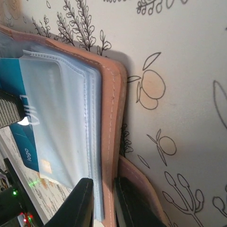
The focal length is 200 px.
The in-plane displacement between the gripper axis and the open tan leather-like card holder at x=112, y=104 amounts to 0.002 m to the right and 0.043 m up.
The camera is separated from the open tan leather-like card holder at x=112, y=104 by 0.075 m.
